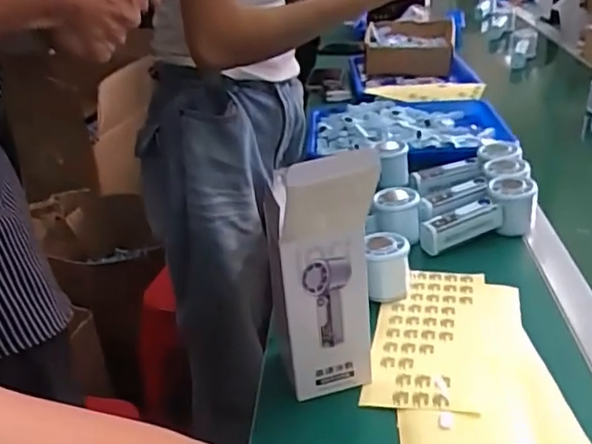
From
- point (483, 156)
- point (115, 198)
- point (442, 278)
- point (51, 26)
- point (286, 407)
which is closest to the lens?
point (51, 26)

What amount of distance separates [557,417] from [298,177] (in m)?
0.293

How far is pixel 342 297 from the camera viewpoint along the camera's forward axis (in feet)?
1.637

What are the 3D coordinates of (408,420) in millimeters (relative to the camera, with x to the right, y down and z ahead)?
(94, 166, 504)

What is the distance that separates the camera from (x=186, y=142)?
0.823m

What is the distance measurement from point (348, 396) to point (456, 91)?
2.631ft

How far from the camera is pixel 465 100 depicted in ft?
3.792

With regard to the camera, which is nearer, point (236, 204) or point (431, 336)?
point (431, 336)

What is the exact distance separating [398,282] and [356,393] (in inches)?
6.16

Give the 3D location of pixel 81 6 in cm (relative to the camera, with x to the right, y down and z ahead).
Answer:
(-15.5, -15.6, 43.7)

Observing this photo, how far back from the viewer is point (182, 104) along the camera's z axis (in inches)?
32.94

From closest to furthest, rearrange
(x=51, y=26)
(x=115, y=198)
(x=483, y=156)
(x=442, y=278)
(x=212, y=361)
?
(x=51, y=26) < (x=442, y=278) < (x=483, y=156) < (x=212, y=361) < (x=115, y=198)

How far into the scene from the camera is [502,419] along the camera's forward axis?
1.599ft

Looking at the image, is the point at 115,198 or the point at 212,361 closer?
the point at 212,361

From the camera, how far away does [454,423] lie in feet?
1.604

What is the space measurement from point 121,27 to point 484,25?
5.722 feet

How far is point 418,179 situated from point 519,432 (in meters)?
0.421

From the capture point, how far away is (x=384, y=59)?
130.5cm

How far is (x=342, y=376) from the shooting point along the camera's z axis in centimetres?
53.4

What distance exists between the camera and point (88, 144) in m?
1.694

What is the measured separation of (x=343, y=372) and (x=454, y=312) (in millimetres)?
152

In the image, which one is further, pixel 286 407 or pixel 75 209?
pixel 75 209

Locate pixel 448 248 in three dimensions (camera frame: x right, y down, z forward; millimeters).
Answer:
(182, 31, 721)
